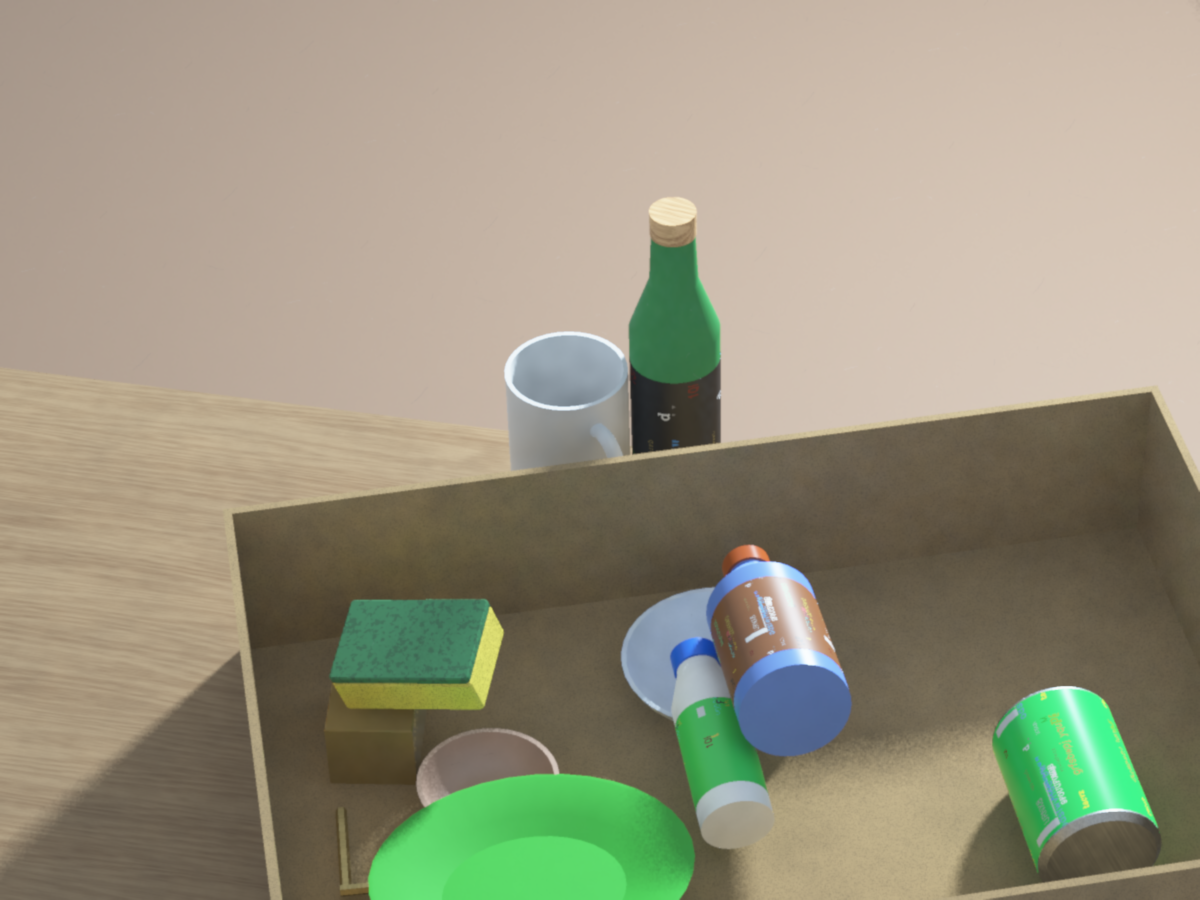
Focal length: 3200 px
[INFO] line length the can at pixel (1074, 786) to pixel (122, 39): 2.54 m
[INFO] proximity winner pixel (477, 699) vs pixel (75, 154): pixel (477, 699)
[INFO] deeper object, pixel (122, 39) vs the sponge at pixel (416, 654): pixel (122, 39)
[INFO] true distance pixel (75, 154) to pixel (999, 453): 2.10 m
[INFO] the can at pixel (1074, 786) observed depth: 1.85 m
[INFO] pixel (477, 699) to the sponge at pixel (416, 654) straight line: 0.05 m
